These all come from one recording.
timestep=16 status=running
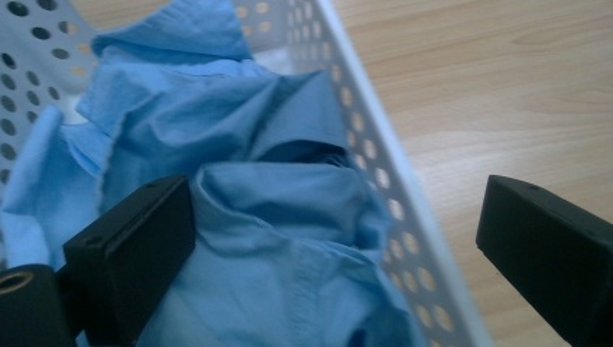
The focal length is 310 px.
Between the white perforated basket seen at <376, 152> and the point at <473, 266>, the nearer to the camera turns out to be the white perforated basket seen at <376, 152>.
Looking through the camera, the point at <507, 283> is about 17.5 cm away.
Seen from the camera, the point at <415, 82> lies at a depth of 22.1 cm.
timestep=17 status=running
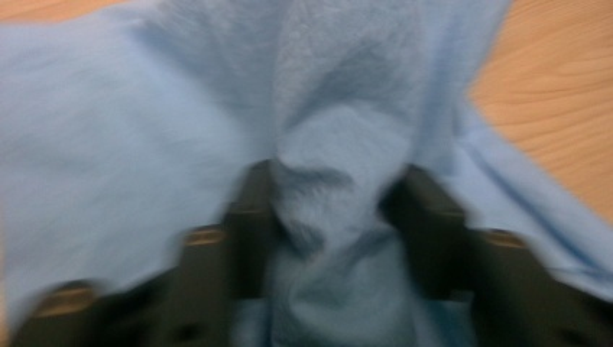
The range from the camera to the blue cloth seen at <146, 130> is 11.9 cm.
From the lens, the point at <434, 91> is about 11.3 cm away.
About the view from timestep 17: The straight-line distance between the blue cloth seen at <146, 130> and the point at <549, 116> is 16.6 cm.
